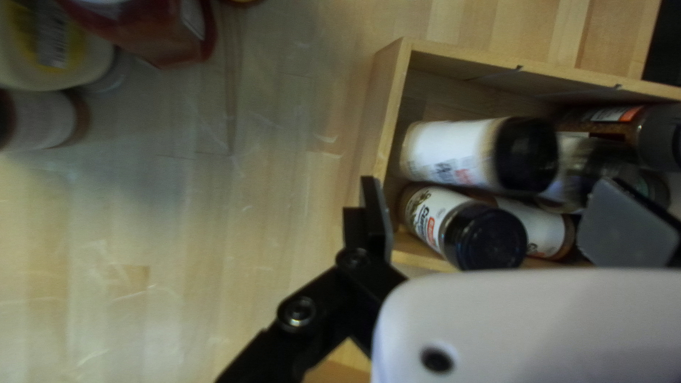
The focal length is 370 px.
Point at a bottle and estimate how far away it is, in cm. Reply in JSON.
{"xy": [493, 154], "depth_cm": 21.4}
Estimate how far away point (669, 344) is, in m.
0.067
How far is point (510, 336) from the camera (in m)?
0.073
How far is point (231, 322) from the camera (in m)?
0.315
